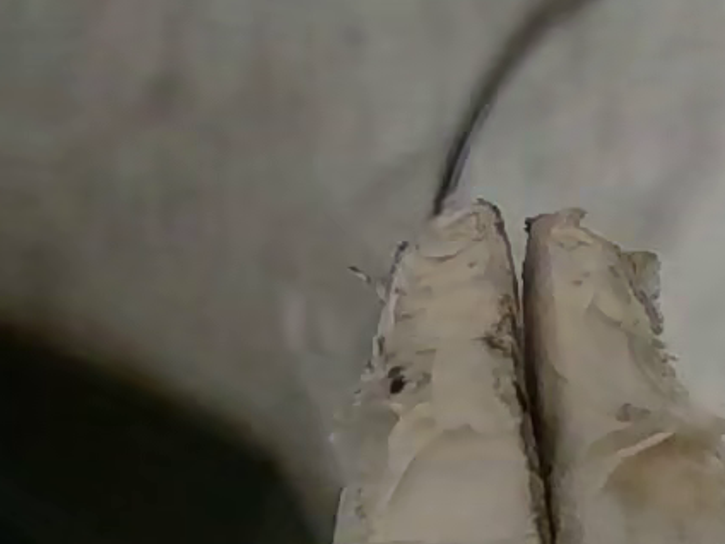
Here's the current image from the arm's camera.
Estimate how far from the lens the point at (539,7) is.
41.5 cm
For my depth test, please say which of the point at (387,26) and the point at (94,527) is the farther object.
The point at (387,26)
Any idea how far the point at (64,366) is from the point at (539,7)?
26.3 cm
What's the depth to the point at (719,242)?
45.4 cm
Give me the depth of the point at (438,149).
44.7 cm
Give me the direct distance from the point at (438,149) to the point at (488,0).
6.4 cm
